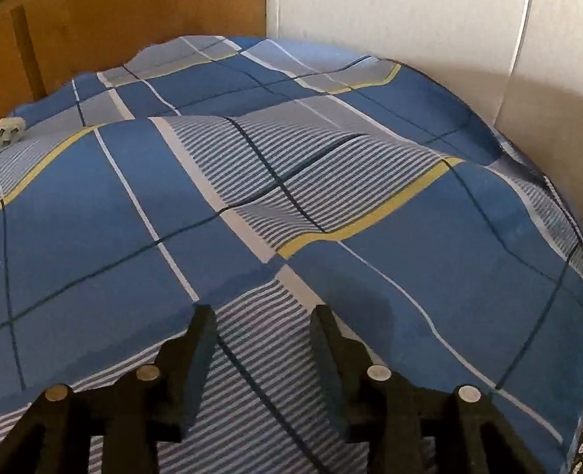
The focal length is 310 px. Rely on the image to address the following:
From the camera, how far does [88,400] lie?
0.198 feet

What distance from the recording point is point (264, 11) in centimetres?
44.7

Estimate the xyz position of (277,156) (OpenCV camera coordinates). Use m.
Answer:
(-0.008, -0.046, 0.177)

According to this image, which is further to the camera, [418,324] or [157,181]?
[157,181]

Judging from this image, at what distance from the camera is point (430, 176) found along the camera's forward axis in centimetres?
17.4

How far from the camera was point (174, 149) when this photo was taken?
17.4cm

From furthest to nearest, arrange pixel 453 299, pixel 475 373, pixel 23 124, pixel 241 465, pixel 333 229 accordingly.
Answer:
pixel 23 124 > pixel 333 229 > pixel 453 299 > pixel 475 373 > pixel 241 465

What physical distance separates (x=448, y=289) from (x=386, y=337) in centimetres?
4.6

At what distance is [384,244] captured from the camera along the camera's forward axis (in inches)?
6.16

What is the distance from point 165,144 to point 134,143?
0.022 m

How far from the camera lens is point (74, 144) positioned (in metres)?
0.167

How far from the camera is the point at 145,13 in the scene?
12.70 inches

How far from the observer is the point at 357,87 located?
30.1 centimetres

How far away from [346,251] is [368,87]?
23.6 cm

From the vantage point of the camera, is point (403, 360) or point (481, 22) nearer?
point (403, 360)

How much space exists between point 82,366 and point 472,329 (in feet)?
0.567

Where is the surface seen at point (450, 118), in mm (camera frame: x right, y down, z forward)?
(160, -115, 265)

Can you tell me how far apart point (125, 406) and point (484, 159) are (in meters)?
0.291

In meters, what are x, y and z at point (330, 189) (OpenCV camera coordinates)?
(0.022, -0.027, 0.176)

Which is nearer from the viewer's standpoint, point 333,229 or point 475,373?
point 475,373

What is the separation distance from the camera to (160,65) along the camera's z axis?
330 mm

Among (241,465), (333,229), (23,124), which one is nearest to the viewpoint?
(241,465)

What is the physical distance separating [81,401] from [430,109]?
33.7 centimetres
